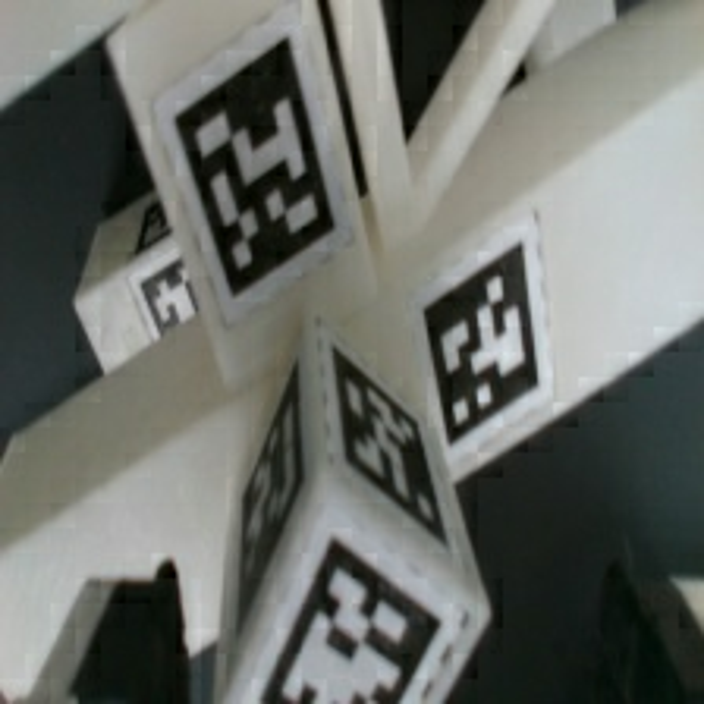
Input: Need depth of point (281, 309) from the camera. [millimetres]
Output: approximately 95 millimetres
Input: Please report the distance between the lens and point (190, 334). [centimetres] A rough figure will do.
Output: approximately 12 centimetres
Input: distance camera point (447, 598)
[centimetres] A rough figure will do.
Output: approximately 8 centimetres
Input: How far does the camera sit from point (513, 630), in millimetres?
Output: approximately 263 millimetres
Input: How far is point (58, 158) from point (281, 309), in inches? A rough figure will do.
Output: approximately 5 inches
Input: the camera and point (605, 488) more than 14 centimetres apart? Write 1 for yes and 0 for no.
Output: 1
